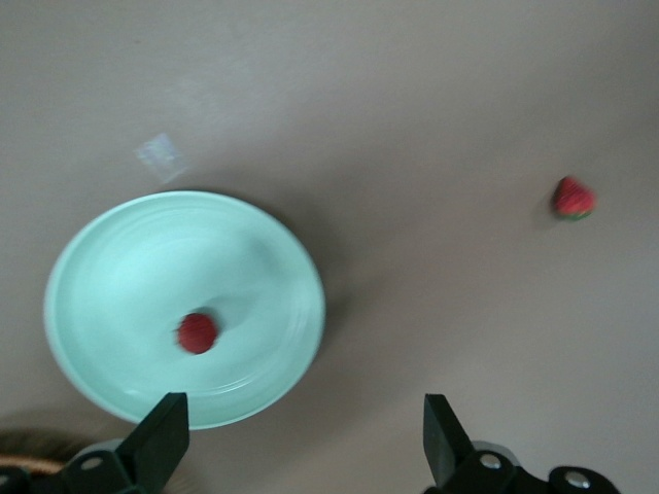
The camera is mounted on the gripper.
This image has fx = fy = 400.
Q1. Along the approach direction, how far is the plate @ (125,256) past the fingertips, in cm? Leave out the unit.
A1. 14.0

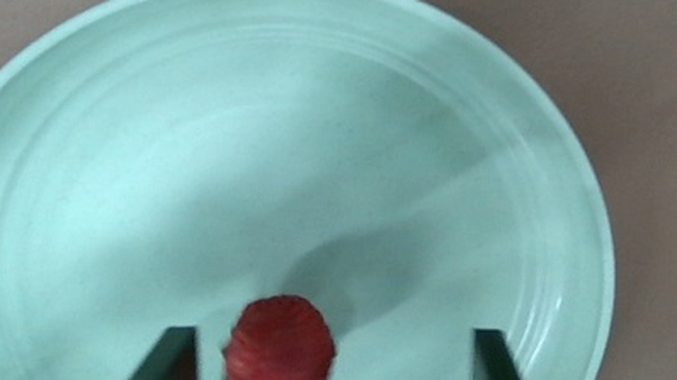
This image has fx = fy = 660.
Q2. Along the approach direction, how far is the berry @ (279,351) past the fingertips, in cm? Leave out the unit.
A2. 2.2

